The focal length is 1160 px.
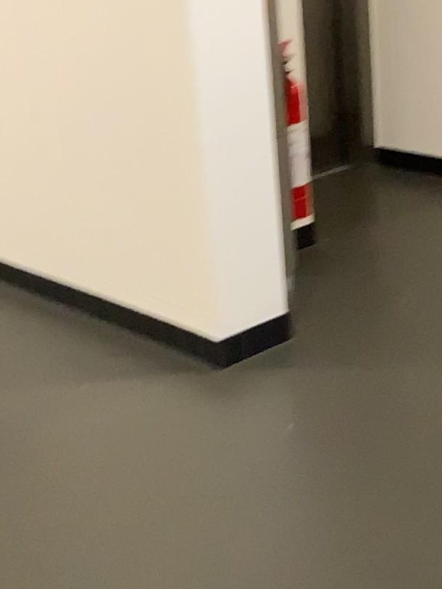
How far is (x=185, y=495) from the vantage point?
294cm

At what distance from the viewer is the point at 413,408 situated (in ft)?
10.8

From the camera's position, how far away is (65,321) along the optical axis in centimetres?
412

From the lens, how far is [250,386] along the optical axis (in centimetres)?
351

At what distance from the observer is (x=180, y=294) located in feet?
11.7

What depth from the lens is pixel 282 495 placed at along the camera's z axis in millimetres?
2901

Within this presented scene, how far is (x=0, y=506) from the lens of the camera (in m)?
2.96

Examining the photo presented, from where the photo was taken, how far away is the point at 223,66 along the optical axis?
3.40 m

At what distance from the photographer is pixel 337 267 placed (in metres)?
4.46
